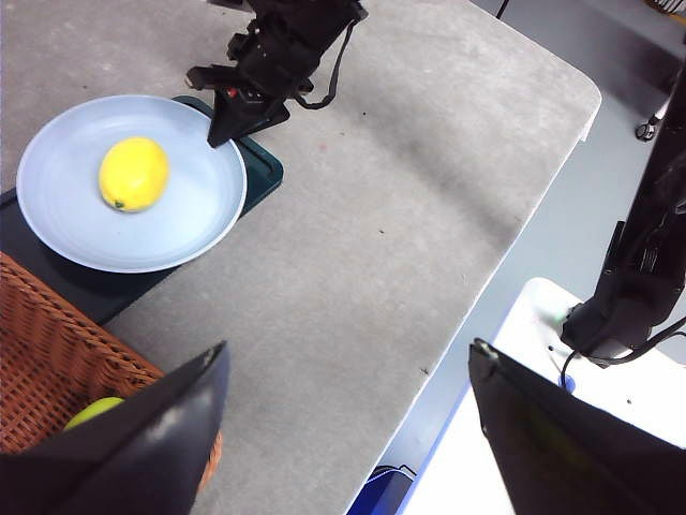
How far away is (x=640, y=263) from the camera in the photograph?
1.409 feet

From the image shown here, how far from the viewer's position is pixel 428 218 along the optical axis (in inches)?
22.60

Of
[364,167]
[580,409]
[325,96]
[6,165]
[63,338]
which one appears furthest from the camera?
[325,96]

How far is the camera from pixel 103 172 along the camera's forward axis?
1.491ft

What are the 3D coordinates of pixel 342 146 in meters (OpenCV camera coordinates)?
(-0.011, -0.138, 0.602)

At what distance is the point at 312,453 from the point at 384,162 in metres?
0.351

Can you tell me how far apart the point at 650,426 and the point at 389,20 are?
648 millimetres

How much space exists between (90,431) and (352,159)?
535mm

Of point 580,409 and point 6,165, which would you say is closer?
point 580,409

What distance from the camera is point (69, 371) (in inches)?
14.94

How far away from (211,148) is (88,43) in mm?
221

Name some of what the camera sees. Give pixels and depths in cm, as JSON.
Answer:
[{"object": "lemon", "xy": [134, 173], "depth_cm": 45.2}, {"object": "plate", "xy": [64, 225], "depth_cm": 44.8}]

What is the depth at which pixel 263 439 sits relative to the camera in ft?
1.335

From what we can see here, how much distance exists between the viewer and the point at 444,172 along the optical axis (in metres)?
0.620

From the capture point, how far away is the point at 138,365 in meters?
0.355

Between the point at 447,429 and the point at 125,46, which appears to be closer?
the point at 447,429

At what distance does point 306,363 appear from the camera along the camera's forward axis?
0.449 metres

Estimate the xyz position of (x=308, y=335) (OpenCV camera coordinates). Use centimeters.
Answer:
(-4.1, 7.4, 46.4)
